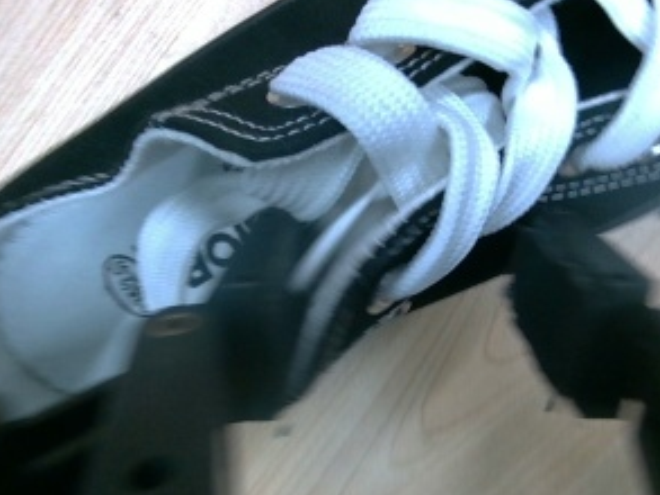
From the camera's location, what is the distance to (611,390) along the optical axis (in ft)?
0.253

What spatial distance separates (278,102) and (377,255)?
37mm

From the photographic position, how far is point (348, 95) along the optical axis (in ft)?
0.300

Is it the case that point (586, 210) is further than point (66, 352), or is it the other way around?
point (66, 352)

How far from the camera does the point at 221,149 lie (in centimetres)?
10.6

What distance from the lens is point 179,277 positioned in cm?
12.0

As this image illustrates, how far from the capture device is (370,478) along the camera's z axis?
0.156 meters

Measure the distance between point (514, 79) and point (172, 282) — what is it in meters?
0.089

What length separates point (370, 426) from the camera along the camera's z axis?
15.4 cm

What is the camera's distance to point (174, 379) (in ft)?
0.219

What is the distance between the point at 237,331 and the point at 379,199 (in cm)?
3.9

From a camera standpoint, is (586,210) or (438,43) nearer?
(438,43)

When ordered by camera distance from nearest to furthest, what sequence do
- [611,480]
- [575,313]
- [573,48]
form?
[575,313] → [573,48] → [611,480]

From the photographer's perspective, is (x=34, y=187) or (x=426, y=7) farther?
(x=34, y=187)

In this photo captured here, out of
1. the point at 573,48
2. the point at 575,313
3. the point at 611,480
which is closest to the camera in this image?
the point at 575,313

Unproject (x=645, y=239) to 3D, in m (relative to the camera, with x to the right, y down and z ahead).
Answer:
(0.093, -0.002, 0.136)

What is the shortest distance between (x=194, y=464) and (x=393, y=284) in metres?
0.056

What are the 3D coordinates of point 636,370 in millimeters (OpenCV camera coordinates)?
(48, 19, 72)

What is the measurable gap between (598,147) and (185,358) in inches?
3.79

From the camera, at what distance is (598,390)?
0.078 meters

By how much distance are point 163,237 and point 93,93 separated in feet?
0.199

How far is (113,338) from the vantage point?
14.9 centimetres

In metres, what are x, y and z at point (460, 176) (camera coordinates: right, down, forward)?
(0.025, -0.013, 0.090)
